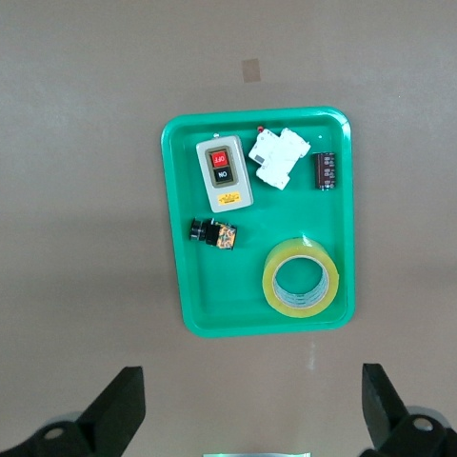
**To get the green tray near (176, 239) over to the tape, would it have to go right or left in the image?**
Right

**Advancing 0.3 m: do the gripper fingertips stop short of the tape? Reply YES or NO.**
YES

